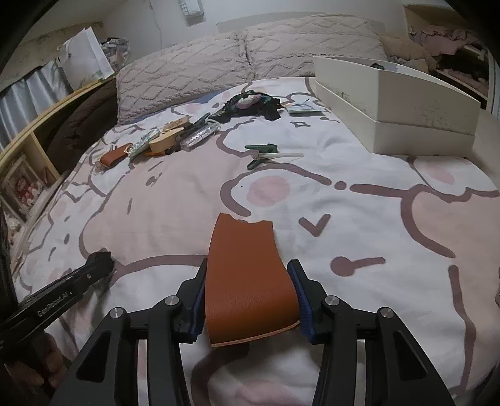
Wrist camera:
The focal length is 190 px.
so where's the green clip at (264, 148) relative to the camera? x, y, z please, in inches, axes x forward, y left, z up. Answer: (9.4, -0.7, 3.4)
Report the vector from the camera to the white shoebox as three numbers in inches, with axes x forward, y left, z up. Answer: (6.2, -7.2, 5.1)
